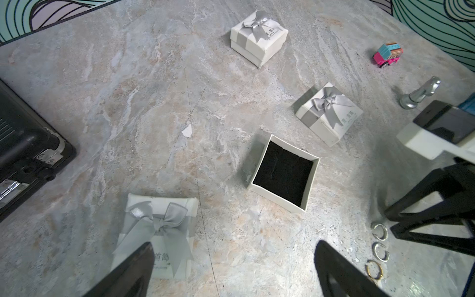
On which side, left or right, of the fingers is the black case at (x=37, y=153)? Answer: left
